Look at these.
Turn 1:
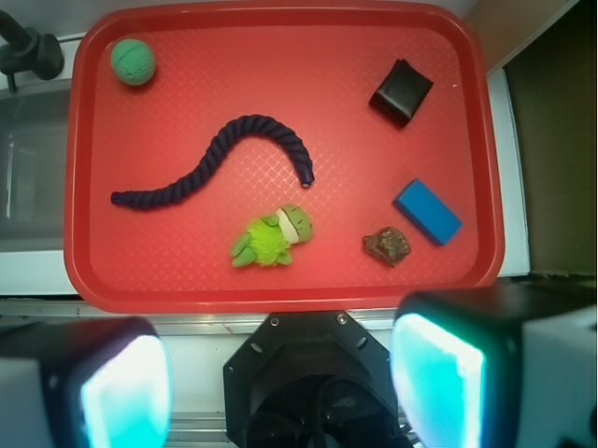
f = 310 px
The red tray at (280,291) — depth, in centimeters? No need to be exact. About 28 cm
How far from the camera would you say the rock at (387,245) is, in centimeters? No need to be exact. About 26 cm
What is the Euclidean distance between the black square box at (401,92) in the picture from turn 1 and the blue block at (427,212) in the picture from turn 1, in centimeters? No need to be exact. About 11 cm
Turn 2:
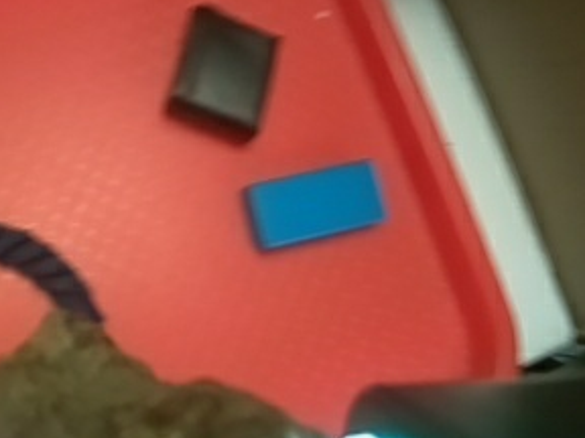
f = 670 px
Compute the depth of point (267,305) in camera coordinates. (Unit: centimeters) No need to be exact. About 30 cm
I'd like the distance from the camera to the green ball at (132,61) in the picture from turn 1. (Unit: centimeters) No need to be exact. About 27 cm
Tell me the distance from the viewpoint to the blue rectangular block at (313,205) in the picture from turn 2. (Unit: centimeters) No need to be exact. About 30 cm
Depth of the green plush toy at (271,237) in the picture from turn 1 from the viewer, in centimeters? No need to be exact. About 26 cm
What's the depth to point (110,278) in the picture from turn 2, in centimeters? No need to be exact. About 28 cm
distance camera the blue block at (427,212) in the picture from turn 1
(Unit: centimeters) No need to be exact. About 27 cm
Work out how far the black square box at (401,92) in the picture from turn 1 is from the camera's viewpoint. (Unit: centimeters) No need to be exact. About 27 cm
